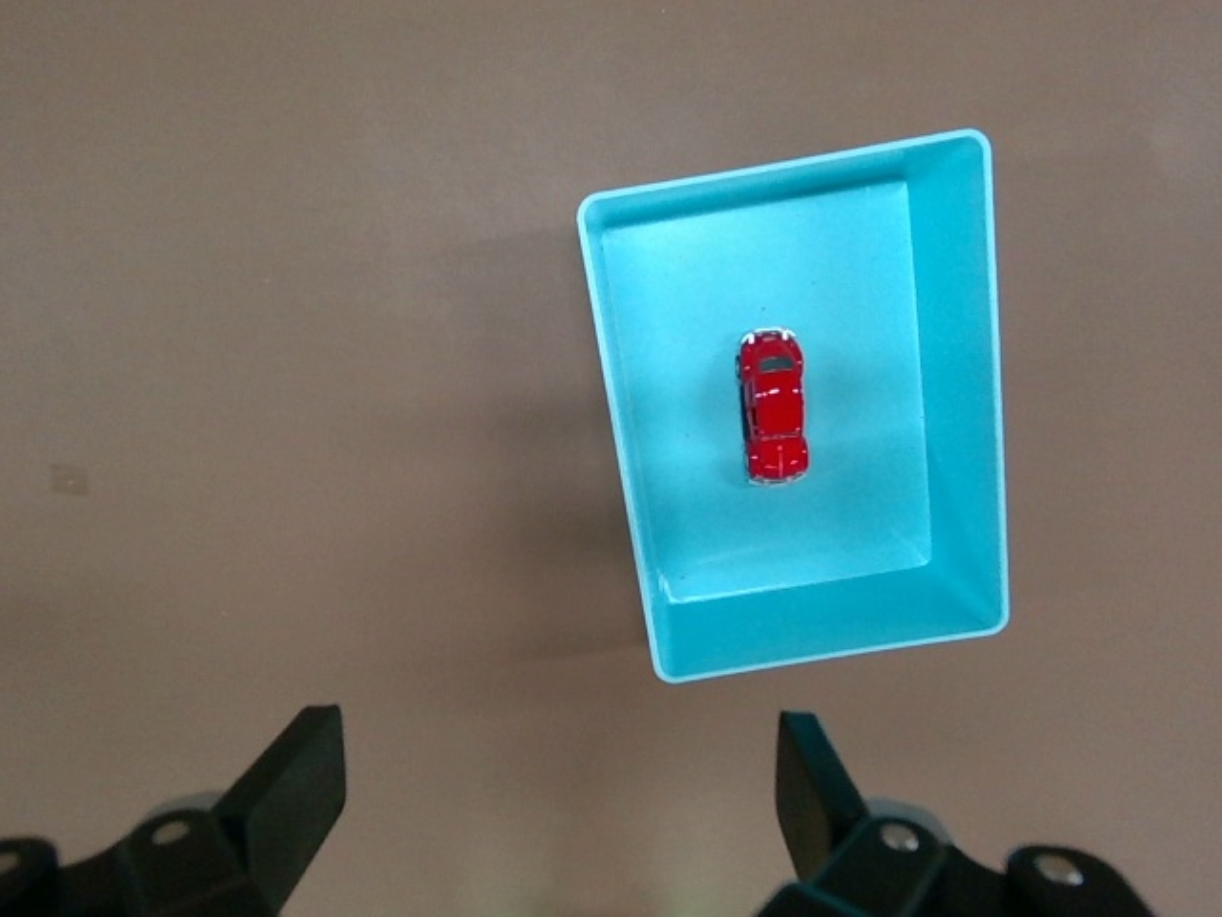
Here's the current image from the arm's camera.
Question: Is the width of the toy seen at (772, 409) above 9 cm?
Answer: No

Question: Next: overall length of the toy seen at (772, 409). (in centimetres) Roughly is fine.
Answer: 11

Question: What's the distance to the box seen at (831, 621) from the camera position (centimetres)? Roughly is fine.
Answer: 53

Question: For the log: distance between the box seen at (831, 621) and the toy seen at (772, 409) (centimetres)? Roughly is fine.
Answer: 16

